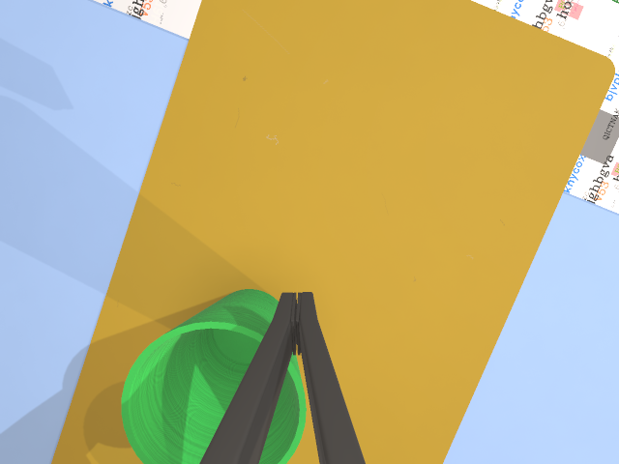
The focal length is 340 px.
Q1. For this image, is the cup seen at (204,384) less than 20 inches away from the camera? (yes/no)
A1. Yes.

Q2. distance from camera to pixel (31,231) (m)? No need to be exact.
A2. 0.24 meters.

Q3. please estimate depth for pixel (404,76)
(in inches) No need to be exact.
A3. 9 inches.

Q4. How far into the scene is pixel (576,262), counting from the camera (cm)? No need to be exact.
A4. 25 centimeters.

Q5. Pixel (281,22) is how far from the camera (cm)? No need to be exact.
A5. 23 centimeters.

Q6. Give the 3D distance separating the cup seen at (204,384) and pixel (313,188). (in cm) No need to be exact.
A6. 14 centimeters.

